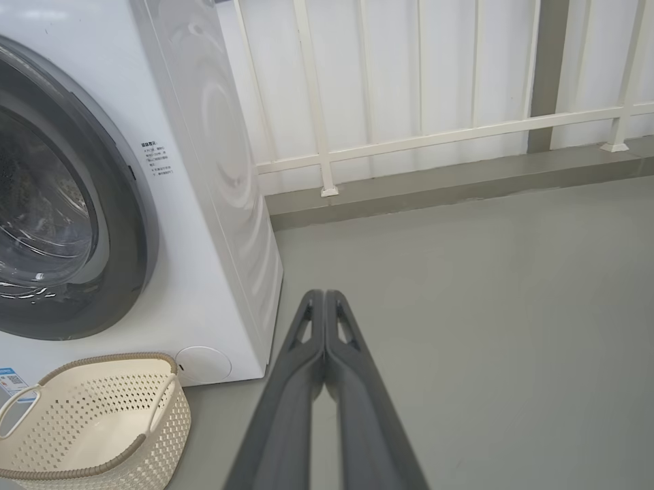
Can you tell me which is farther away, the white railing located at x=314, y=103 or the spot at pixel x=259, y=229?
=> The white railing located at x=314, y=103
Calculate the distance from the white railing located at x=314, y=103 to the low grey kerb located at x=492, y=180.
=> 724 mm
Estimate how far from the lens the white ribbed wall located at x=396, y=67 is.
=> 1173 mm
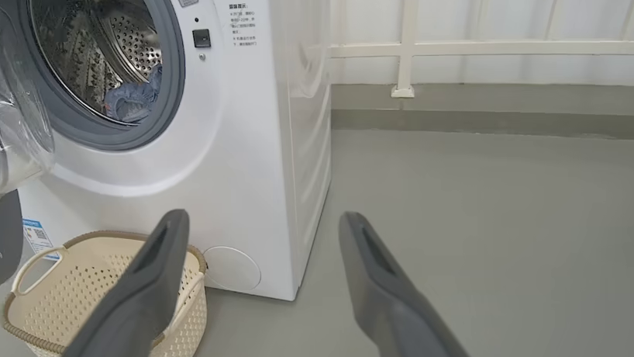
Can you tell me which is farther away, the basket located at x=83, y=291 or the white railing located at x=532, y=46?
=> The white railing
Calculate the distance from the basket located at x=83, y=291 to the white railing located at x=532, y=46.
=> 1287 mm
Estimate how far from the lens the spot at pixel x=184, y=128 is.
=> 509 mm
